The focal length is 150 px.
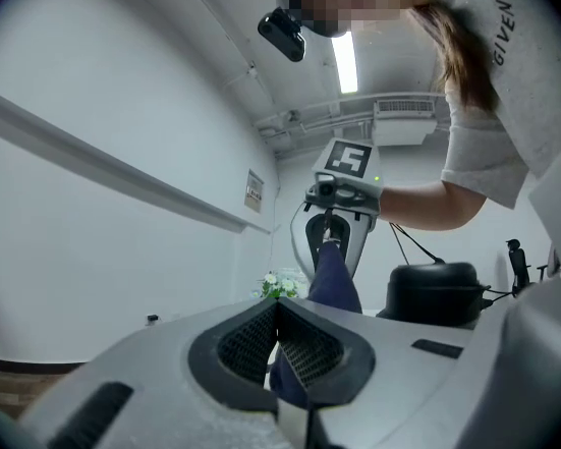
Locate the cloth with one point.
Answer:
(334, 274)

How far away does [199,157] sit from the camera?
1.299 meters

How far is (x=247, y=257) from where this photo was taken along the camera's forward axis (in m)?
2.141

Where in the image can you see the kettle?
(433,291)

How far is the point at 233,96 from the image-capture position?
1.756 metres

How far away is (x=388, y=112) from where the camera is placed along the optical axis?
1.642m

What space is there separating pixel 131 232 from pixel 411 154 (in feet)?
12.928

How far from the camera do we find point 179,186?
1111mm

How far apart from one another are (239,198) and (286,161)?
5.306 ft

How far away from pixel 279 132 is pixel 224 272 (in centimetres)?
238.3

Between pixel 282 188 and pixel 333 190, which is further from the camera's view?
pixel 282 188

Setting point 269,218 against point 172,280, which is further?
point 269,218

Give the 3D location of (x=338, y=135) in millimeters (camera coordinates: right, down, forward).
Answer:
(1096, -1659, 2571)

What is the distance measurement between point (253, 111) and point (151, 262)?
2.448m

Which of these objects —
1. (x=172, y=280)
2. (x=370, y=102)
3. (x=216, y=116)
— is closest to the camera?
(x=172, y=280)

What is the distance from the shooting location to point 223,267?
1.763 m

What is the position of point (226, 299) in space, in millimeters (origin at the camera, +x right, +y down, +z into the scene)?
(-673, 952, 1763)

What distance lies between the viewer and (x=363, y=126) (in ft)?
7.576

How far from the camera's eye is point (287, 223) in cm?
264.2
